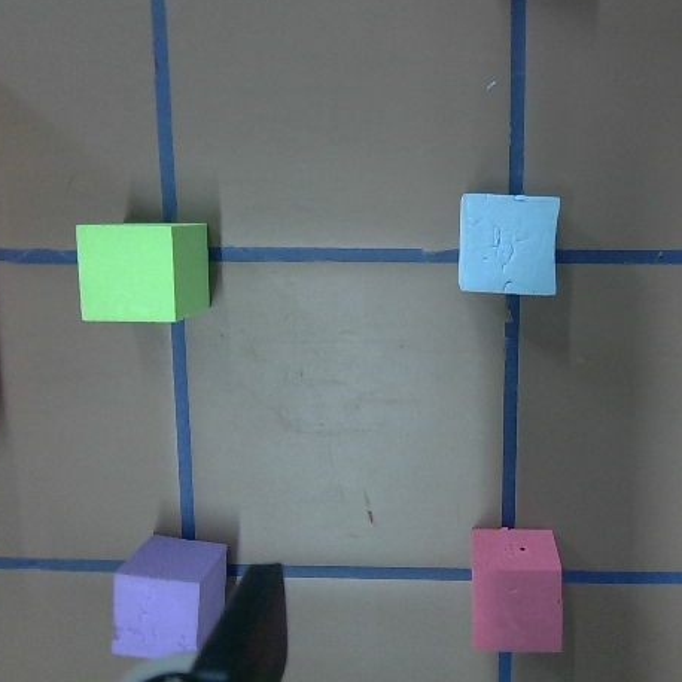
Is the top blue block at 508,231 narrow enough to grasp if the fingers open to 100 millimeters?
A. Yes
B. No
A
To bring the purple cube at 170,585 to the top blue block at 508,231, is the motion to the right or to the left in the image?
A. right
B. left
A
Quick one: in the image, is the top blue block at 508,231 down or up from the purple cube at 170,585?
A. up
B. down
A
